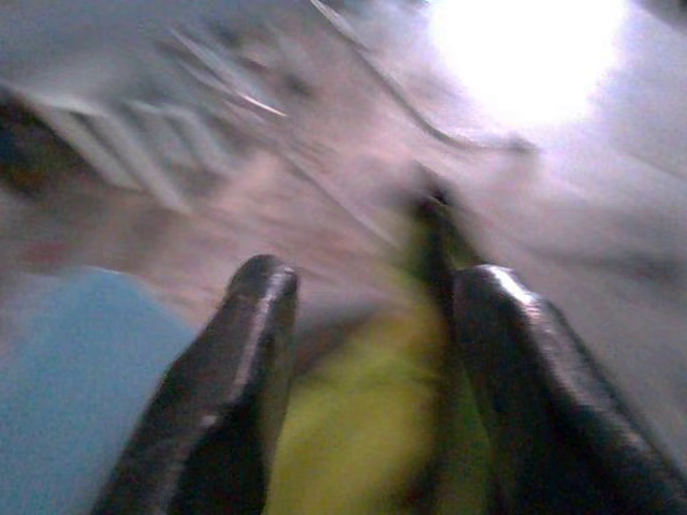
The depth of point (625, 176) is ninety-one centimetres.
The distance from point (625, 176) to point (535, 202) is nineteen centimetres.
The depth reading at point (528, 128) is one hundred nine centimetres.
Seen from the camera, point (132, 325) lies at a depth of thirty-four centimetres.
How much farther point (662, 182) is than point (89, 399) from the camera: fifty-seven centimetres.
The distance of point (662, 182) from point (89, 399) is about one hundred four centimetres.
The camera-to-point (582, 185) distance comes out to ninety-three centimetres.
